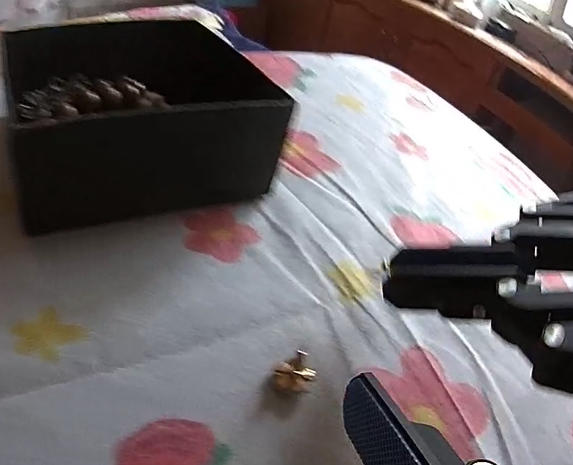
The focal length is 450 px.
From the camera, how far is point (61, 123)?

14.4 cm.

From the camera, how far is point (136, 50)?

25.7 cm.

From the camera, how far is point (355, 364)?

17.3 cm.

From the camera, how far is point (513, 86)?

118.7 cm.

